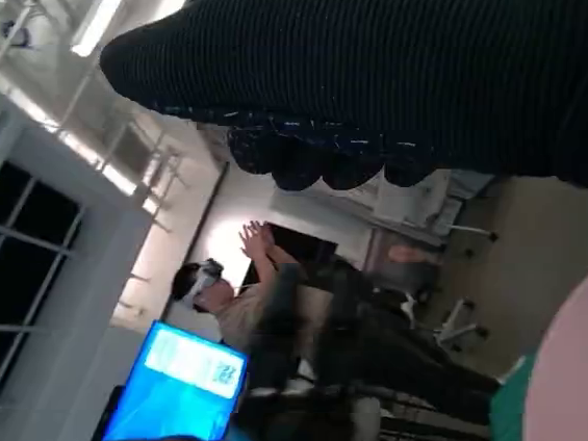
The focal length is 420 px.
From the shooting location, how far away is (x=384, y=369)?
1476mm

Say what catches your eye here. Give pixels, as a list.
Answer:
- person [264,292]
- blue screen [177,390]

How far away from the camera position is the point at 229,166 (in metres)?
4.744

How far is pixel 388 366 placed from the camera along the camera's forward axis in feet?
4.847

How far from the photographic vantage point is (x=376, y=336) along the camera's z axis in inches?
58.94
